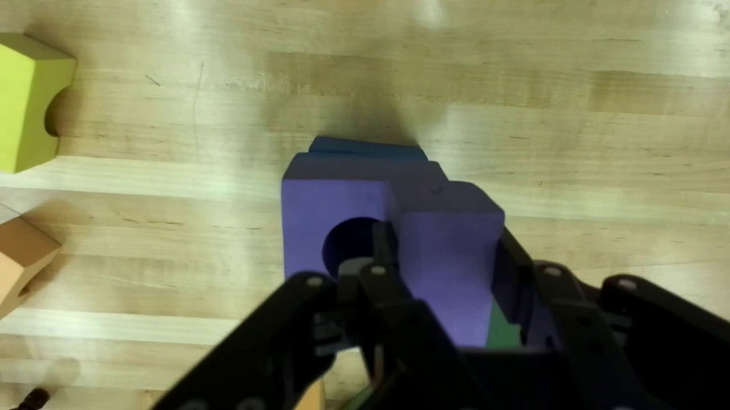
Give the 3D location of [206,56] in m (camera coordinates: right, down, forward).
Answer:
(-0.102, -0.096, 0.269)

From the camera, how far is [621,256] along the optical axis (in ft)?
1.042

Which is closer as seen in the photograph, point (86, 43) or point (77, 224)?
point (86, 43)

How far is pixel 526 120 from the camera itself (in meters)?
0.283

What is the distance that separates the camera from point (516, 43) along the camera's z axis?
266 mm

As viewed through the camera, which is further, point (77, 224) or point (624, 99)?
point (77, 224)

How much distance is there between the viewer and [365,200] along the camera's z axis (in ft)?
0.597

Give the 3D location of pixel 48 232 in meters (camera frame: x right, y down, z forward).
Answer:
(-0.239, 0.021, 0.315)

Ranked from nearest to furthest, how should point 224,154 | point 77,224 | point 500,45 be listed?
point 500,45 < point 224,154 < point 77,224

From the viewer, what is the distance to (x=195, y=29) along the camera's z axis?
0.263m

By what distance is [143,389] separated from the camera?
1.210ft

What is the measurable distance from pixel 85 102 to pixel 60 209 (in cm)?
8.6

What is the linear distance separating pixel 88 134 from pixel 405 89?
0.721ft

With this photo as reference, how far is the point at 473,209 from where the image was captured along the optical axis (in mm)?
149

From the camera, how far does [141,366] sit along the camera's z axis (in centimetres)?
35.9

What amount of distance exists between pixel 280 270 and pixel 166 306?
0.329 feet

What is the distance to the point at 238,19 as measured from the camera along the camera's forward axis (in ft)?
0.857

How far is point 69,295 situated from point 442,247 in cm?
32.7

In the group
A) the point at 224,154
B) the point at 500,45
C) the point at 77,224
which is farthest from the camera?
the point at 77,224

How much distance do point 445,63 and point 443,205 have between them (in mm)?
153

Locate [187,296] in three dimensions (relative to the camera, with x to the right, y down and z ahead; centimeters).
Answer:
(-14.2, 7.4, 33.4)
